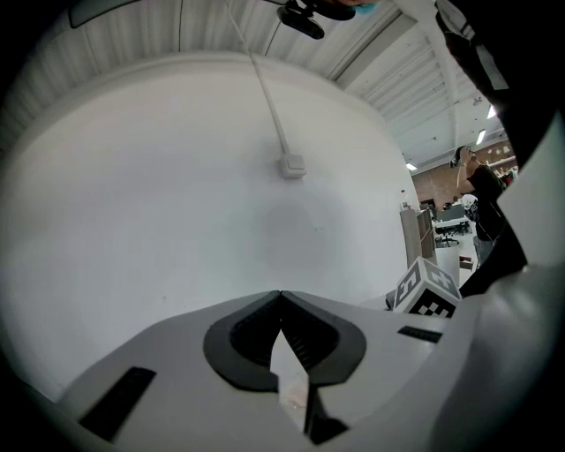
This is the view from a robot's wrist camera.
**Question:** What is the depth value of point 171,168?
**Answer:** I'd estimate 343 mm.

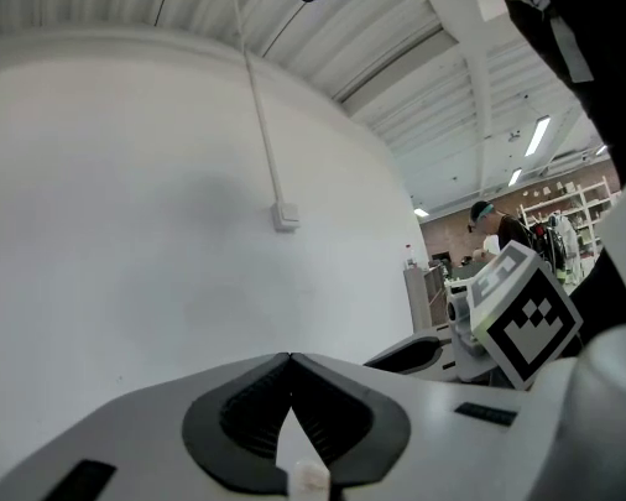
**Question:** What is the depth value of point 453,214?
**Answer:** I'd estimate 5611 mm.

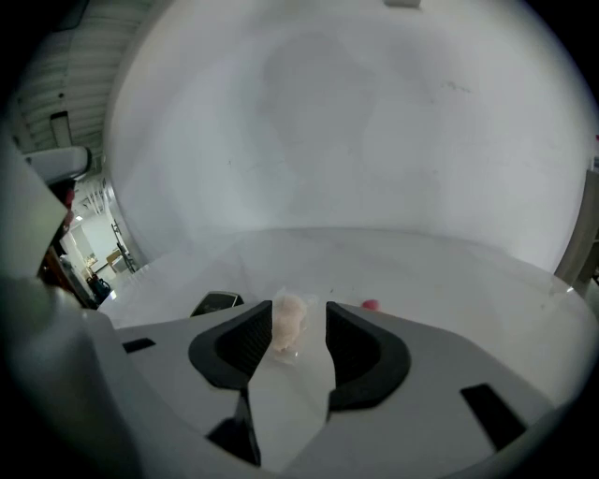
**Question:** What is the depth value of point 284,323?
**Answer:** I'd estimate 146 mm.

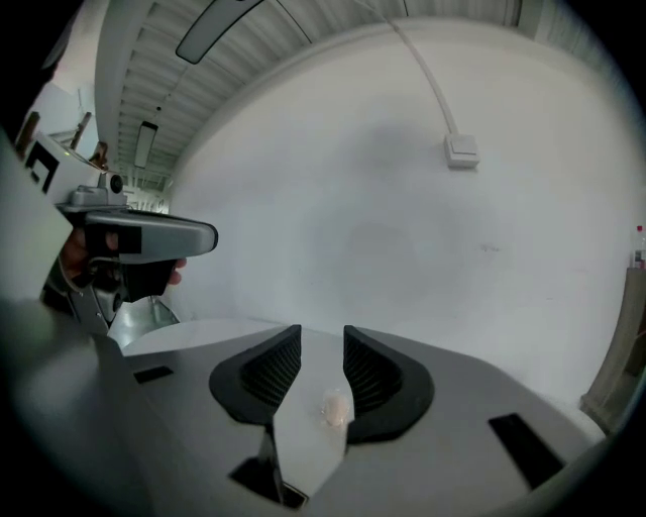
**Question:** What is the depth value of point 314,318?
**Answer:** I'd estimate 532 mm.

